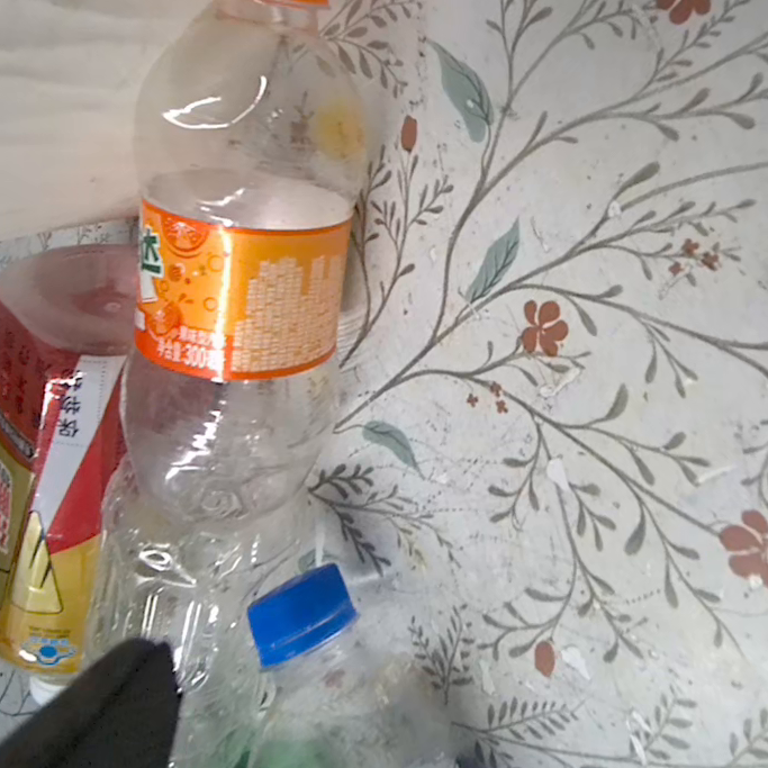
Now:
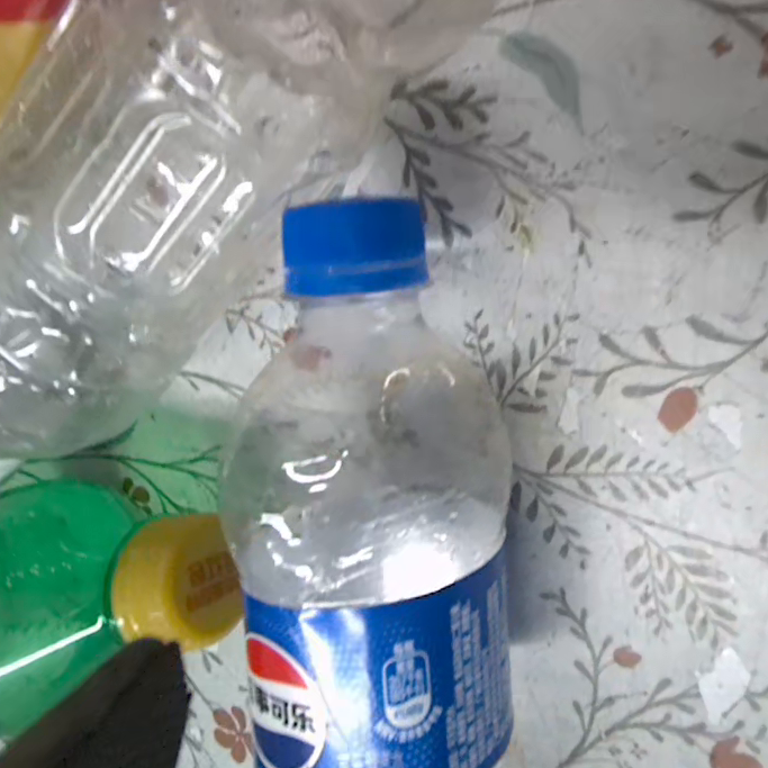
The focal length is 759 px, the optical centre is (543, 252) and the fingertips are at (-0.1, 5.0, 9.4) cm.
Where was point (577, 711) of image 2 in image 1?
out of view
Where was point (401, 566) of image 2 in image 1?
out of view
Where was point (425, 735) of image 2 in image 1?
out of view
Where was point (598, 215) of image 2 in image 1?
[451, 530]
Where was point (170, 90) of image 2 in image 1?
[149, 574]
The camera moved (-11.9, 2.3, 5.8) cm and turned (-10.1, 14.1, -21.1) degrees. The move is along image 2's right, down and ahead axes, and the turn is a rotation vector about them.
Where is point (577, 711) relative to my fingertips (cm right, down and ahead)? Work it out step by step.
Same point in image 1: out of view, so can't triangulate
Depth by eye ≈ 19.0 cm
Right of the camera ≈ 0.9 cm
Down from the camera ≈ 10.8 cm
Offset = (right, down, depth) - fingertips = (0.9, 10.8, 19.0) - (-0.1, 5.0, 9.4) = (1.0, 5.8, 9.6) cm
Would closing now pinch that exact spot? no
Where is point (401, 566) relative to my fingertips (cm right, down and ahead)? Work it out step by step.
Same point in image 1: out of view, so can't triangulate
Depth by eye ≈ 14.3 cm
Right of the camera ≈ -2.7 cm
Down from the camera ≈ 5.6 cm
Offset = (right, down, depth) - fingertips = (-2.7, 5.6, 14.3) - (-0.1, 5.0, 9.4) = (-2.6, 0.6, 4.9) cm
Would closing now pinch that exact spot? no
